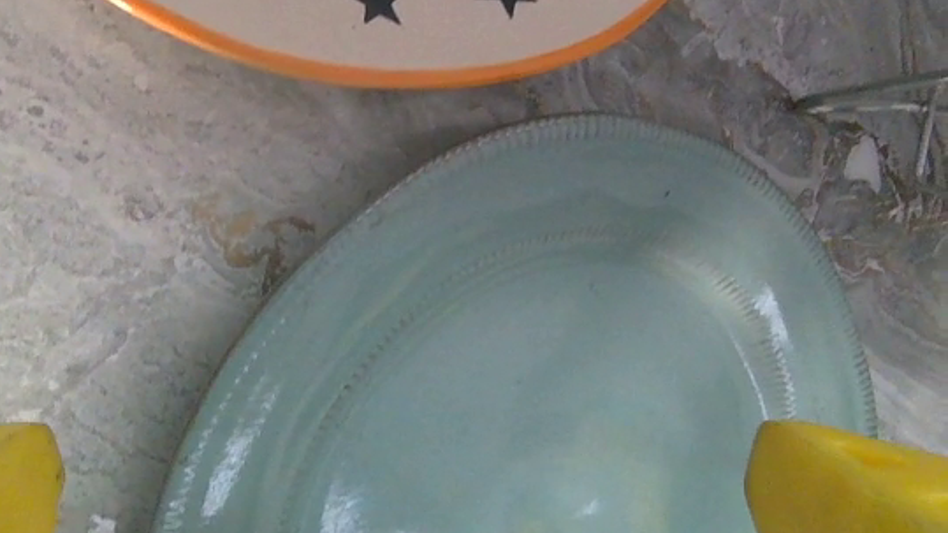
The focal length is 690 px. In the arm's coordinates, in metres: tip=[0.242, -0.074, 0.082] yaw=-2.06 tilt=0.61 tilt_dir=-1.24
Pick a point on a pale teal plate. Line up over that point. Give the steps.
Pale teal plate: at (561, 377)
Where the gripper would land: (294, 371)
Offset right in the picture ≈ 0.082 m
Offset up in the picture ≈ -0.015 m
Picture right, in the arm's axes = (cos(yaw), sin(yaw)) = (cos(-2.06), sin(-2.06)) = (-0.470, -0.883)
Picture up, in the arm's axes = (-sin(yaw), cos(yaw)) = (0.883, -0.470)
Move = offset right × picture right + offset up × picture up = 0.082 × (-0.470, -0.883) + (-0.015) × (0.883, -0.470) = (-0.052, -0.065) m
Goal = tip + move = (0.242, -0.074) + (-0.052, -0.065) = (0.190, -0.139) m
Distance to move = √((-0.052)² + (-0.065)²) = 0.083 m
Lined up before the move (within 0.02 m)? 0.083 ≥ 0.02, so no
